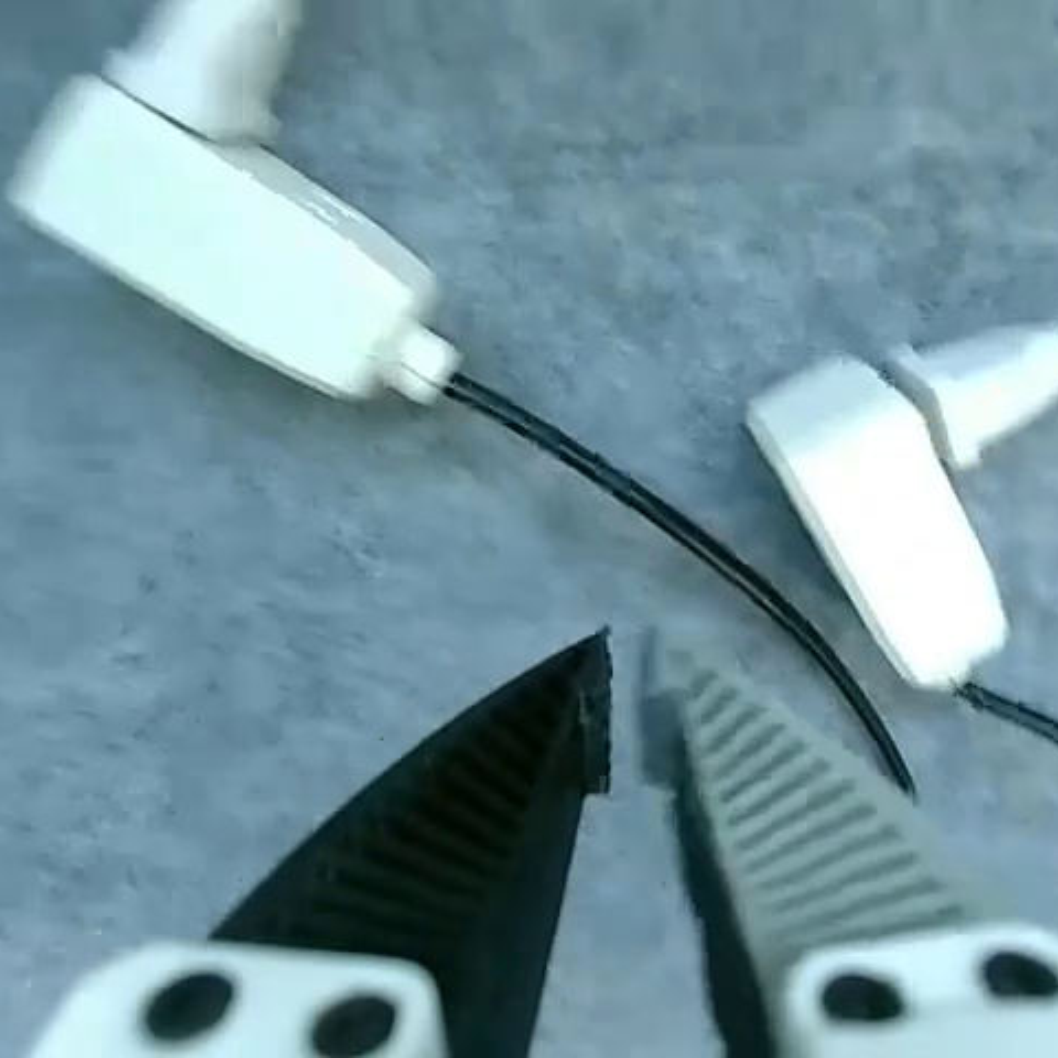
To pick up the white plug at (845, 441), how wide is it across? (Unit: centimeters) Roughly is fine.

Roughly 2 centimeters

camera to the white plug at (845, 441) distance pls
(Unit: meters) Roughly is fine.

Roughly 0.14 meters

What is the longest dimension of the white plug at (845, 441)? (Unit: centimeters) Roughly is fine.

Roughly 5 centimeters

